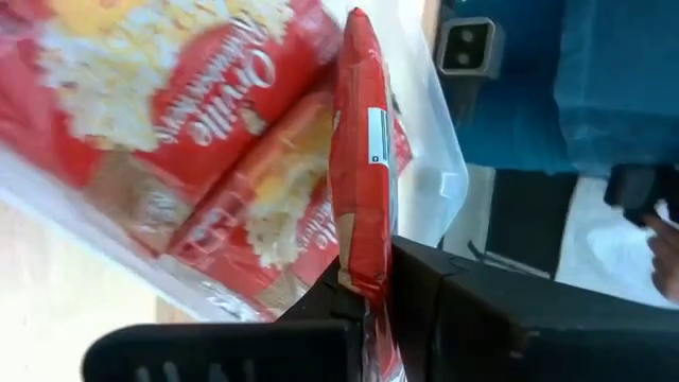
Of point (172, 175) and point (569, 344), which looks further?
point (172, 175)

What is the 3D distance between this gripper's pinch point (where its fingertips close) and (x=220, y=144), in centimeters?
8.9

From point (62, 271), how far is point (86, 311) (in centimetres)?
2.6

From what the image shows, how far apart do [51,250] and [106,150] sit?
0.073 metres

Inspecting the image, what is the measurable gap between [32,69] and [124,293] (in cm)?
12.3

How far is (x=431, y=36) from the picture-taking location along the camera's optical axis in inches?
12.10

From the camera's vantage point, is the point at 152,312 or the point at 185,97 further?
the point at 152,312

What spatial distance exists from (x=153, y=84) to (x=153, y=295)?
0.127 metres

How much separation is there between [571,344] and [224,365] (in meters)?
0.037

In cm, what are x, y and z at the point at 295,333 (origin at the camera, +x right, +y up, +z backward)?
(-0.5, -1.6, -3.9)

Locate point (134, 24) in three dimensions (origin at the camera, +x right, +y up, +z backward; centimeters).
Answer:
(-7.8, 6.3, -12.7)

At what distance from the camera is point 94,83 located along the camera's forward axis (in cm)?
12.3

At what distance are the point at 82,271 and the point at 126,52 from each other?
0.114 meters

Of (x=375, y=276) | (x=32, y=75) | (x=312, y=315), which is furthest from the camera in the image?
(x=32, y=75)

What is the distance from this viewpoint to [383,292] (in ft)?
0.274

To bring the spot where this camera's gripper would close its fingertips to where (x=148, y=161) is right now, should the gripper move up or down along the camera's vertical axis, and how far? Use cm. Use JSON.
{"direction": "up", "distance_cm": 3.2}

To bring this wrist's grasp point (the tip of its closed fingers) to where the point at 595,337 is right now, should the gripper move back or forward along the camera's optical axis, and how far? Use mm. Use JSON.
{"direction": "back", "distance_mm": 75}

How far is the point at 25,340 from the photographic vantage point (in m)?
0.161

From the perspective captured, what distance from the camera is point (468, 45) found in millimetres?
313

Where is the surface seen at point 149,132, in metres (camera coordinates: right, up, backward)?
(-0.077, 0.025, -0.136)

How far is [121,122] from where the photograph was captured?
5.13 inches

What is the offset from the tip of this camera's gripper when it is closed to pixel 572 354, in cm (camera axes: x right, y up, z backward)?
(1.4, 0.2, 7.4)

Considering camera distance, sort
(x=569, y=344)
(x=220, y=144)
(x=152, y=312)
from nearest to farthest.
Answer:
(x=569, y=344)
(x=220, y=144)
(x=152, y=312)

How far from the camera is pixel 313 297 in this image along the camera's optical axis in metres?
0.070

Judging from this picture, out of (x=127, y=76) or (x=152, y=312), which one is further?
(x=152, y=312)

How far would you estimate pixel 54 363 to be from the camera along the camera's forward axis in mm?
170

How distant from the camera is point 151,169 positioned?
141 mm
